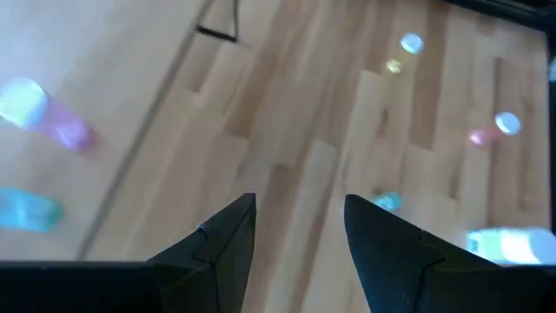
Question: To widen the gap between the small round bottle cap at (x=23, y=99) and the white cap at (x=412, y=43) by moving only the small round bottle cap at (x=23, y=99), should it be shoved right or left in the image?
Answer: left

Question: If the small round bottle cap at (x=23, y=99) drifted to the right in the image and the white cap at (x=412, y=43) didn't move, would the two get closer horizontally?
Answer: yes

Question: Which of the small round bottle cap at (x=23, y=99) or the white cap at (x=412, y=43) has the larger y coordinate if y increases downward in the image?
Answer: the small round bottle cap

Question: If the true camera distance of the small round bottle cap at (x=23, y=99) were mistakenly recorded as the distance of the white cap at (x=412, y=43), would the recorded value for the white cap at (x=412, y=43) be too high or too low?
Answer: too low

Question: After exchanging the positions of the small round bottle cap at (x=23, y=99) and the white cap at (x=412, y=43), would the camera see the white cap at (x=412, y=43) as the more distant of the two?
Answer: no

